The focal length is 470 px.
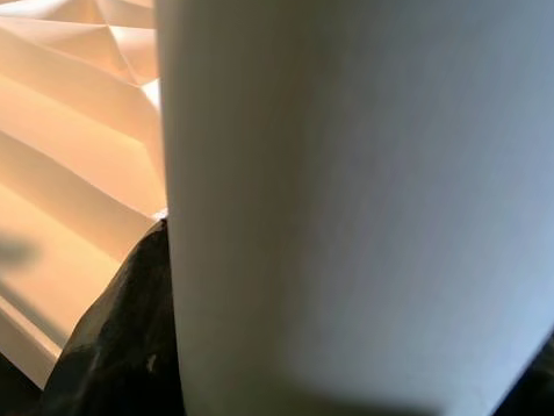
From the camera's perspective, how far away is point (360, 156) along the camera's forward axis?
0.148ft

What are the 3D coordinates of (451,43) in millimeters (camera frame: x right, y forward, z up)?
(15, 39, 14)

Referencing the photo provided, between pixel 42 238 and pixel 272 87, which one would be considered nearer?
pixel 272 87

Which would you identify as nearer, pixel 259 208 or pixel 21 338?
pixel 259 208

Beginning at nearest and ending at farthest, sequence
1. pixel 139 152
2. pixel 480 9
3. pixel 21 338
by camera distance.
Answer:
pixel 480 9 → pixel 21 338 → pixel 139 152

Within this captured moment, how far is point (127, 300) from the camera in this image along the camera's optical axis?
0.063m

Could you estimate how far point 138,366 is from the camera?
5.7 centimetres

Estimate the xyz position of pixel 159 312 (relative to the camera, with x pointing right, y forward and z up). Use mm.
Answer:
(-16, 63, -14)

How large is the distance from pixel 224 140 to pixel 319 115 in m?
0.011

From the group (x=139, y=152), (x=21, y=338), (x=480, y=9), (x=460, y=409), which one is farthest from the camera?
(x=139, y=152)

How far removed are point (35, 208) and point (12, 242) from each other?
22 mm

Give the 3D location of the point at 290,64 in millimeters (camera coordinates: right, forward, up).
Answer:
(1, 42, 13)

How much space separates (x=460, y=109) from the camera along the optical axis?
42mm

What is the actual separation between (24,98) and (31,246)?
0.375 ft

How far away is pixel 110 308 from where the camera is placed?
0.062m

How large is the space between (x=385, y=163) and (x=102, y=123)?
216 millimetres

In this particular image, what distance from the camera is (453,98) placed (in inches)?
1.65

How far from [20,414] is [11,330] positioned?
25 mm

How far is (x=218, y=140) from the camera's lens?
0.161 feet

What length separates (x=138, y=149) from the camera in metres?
0.218

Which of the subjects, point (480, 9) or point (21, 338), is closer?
point (480, 9)

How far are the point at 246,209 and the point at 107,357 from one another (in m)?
0.026

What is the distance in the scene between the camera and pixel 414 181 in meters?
0.046
